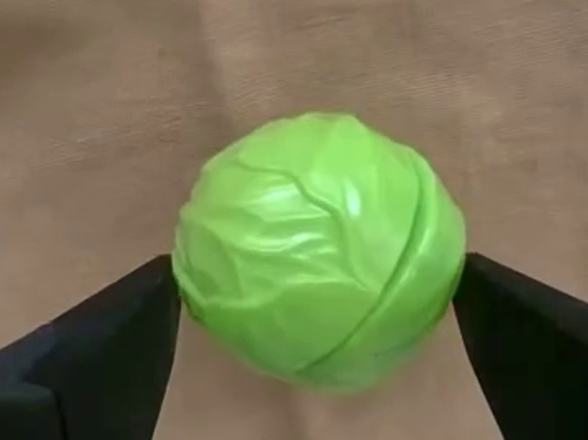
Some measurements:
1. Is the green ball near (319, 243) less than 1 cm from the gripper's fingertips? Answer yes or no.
no
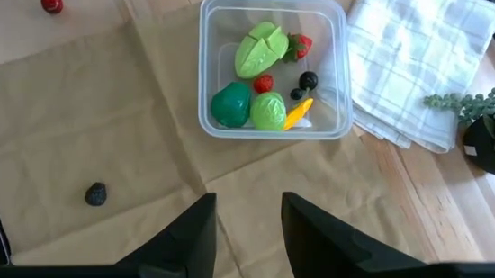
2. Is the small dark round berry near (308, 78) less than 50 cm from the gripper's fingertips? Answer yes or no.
yes
